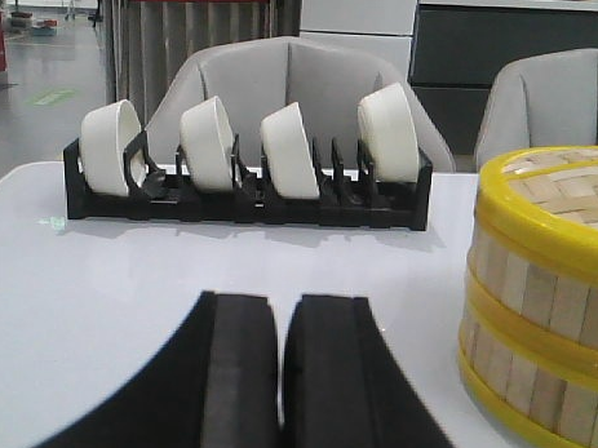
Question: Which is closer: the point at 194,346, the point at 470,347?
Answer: The point at 194,346 is closest.

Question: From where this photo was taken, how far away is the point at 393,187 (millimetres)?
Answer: The camera is 723 millimeters from the point at 393,187.

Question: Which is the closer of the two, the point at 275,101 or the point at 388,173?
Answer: The point at 388,173 is closest.

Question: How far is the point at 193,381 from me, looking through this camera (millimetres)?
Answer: 88 millimeters.

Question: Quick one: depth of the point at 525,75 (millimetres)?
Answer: I'd say 1091 millimeters.

